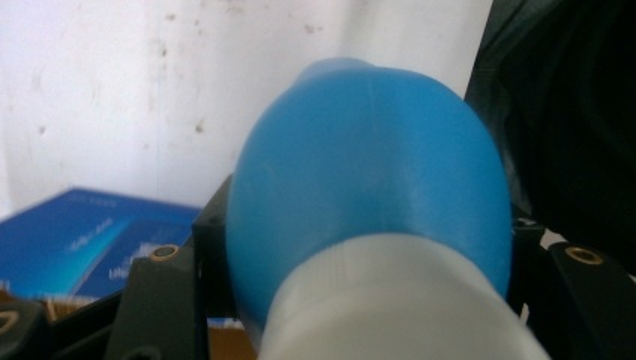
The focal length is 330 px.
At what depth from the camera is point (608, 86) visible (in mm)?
335

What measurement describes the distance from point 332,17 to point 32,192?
0.358m

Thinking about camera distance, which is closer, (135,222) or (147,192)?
(135,222)

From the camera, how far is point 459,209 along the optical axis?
76mm

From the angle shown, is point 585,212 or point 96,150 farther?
point 585,212

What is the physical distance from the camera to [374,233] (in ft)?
0.235

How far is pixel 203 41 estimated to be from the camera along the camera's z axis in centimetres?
30.0

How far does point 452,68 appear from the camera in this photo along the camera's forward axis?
0.314 m

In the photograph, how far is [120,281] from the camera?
0.223 metres

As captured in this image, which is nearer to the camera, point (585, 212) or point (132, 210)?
point (132, 210)

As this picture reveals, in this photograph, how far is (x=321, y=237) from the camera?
7.3cm

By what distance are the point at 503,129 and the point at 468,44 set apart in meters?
0.167

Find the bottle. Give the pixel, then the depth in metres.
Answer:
(375, 164), 0.075 metres

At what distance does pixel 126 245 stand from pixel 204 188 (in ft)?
0.330

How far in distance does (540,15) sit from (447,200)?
0.435 m

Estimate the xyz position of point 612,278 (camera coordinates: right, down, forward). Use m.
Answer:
(0.066, 0.022, 0.073)

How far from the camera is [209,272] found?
0.300ft

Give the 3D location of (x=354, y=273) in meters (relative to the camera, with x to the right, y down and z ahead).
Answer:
(0.007, 0.017, 0.060)
